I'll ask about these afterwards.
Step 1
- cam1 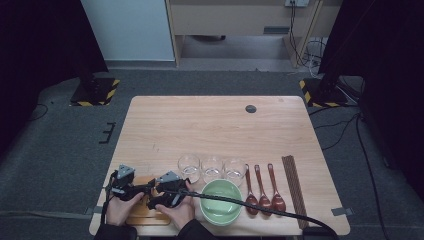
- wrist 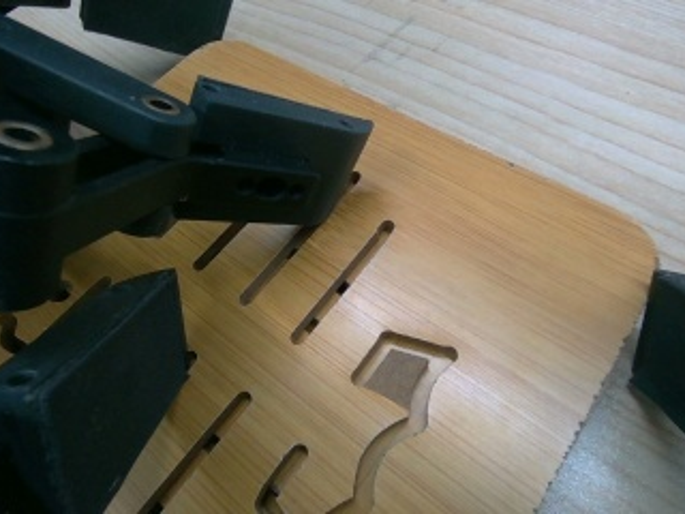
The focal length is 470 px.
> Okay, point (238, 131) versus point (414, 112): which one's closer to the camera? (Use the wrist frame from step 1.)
point (238, 131)
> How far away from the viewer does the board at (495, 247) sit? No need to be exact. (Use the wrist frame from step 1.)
~3 in
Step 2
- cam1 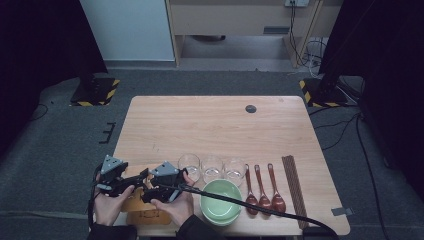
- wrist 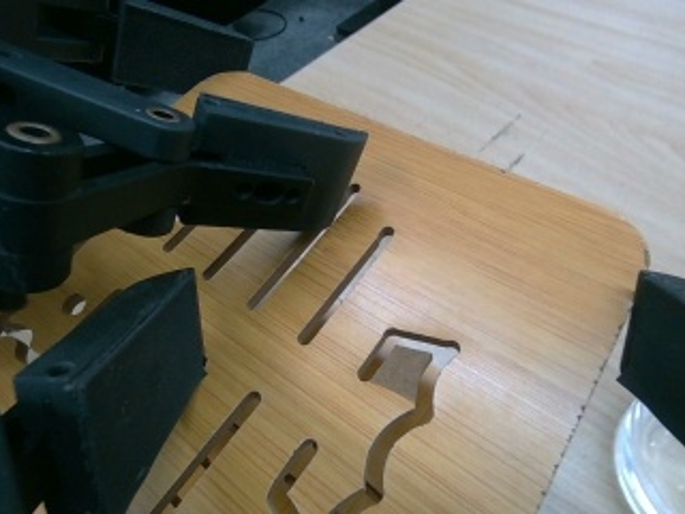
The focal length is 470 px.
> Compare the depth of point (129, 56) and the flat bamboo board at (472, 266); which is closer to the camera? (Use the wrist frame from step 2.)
the flat bamboo board at (472, 266)
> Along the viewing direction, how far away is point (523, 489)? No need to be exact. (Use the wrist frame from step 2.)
~3 in
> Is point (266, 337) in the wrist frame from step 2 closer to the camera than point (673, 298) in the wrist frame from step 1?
no
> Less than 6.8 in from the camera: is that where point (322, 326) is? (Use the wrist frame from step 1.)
yes
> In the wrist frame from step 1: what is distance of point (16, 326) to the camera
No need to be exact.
~4 in
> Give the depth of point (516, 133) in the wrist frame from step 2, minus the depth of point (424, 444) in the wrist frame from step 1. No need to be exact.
8 in
